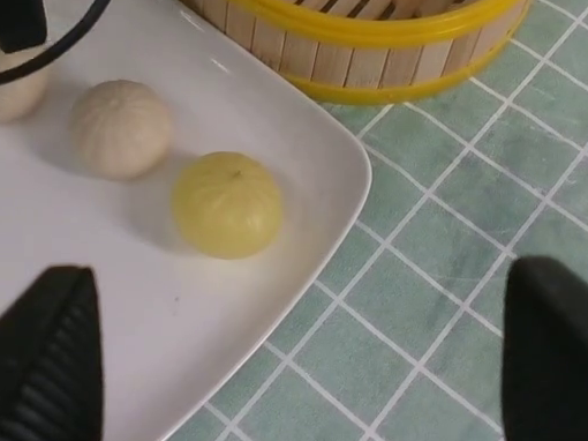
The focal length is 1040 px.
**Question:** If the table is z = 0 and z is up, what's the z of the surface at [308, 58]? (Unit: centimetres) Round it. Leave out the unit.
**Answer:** 3

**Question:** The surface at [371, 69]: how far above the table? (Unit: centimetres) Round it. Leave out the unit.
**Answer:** 3

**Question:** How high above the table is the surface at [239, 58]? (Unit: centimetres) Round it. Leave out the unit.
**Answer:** 2

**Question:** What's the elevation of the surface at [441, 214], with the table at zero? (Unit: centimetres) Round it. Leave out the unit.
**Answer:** 0

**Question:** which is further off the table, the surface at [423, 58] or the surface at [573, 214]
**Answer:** surface at [423, 58]

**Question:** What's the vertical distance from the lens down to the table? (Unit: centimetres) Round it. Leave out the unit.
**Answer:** 48

